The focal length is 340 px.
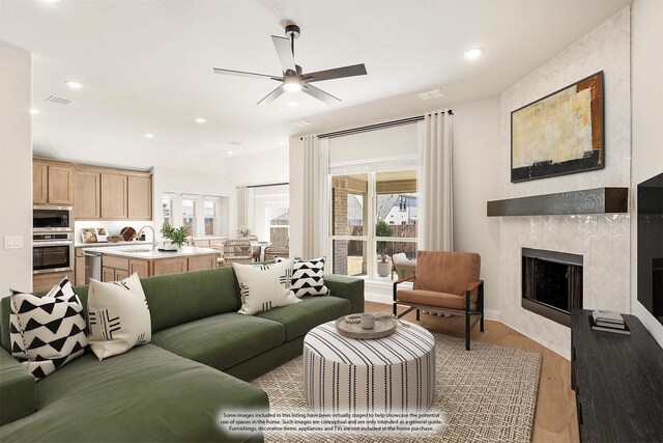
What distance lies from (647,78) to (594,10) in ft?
2.27

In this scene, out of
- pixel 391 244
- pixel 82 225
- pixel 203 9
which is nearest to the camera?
pixel 203 9

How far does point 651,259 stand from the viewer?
74.5 inches

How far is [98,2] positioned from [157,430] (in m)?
2.69

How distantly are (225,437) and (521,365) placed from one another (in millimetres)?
2474

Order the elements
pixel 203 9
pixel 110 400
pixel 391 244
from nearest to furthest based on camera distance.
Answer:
pixel 110 400 < pixel 203 9 < pixel 391 244

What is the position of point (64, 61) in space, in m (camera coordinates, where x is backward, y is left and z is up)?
(-3.18, 2.47, 1.48)

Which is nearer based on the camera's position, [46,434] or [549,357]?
[46,434]

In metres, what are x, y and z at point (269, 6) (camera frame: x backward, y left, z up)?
(-2.43, 0.44, 1.52)

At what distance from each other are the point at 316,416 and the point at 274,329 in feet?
2.43

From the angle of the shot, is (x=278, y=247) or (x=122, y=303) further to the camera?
(x=278, y=247)

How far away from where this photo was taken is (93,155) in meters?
6.49

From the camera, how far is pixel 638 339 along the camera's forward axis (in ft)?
6.31

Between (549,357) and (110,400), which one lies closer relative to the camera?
(110,400)

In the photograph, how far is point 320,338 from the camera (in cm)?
228

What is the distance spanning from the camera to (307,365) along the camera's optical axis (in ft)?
7.08

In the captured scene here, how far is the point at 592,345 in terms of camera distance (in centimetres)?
189

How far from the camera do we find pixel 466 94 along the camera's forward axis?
13.4 ft

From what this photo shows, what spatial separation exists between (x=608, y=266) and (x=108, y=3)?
13.7 ft

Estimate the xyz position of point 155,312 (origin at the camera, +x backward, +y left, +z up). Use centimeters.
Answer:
(-248, 127, -66)

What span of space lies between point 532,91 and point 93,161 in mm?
7328

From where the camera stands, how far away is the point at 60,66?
3.29 metres

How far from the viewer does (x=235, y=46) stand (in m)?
2.96
